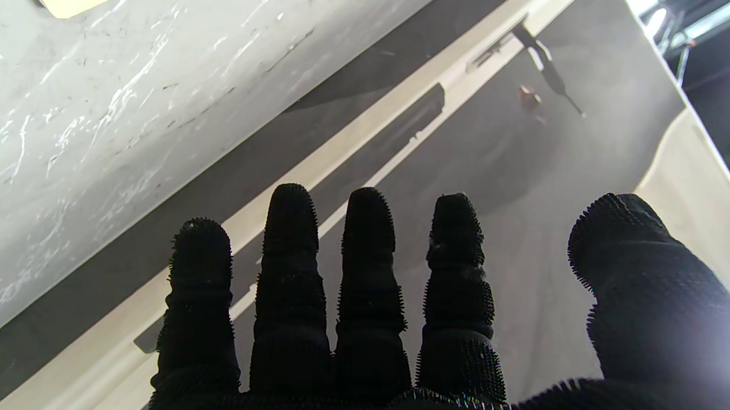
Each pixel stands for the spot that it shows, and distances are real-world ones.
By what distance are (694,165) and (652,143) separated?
0.195 meters

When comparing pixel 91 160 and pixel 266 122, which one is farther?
pixel 266 122

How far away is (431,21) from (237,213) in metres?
0.515

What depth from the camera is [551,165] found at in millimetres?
695

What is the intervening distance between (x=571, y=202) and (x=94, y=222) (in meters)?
0.780

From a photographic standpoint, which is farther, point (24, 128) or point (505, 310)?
point (505, 310)

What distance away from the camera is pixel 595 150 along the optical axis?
763 millimetres

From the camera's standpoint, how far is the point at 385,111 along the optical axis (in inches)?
22.32

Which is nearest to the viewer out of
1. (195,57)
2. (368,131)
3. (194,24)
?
(194,24)

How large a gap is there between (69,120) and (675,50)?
451.8 cm

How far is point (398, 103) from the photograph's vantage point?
0.580 metres

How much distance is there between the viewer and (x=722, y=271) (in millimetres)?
878

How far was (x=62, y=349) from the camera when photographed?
1.124 ft

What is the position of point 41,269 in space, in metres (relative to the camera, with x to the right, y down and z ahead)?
(-0.293, 0.059, 0.303)

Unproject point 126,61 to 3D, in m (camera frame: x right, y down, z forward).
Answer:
(-0.134, -0.080, 0.188)

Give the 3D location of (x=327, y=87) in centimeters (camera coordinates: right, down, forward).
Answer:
(-5.8, -18.5, 53.0)

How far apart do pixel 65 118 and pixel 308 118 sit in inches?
13.42

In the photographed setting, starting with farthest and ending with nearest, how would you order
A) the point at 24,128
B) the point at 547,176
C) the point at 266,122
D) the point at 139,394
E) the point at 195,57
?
the point at 547,176 > the point at 266,122 > the point at 139,394 > the point at 195,57 > the point at 24,128

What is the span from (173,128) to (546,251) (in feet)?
2.092

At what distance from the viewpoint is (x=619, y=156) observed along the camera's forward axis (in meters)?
0.791

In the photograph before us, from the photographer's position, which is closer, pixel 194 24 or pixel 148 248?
pixel 194 24

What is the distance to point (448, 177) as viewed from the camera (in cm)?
59.0

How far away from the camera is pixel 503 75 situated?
70.0cm
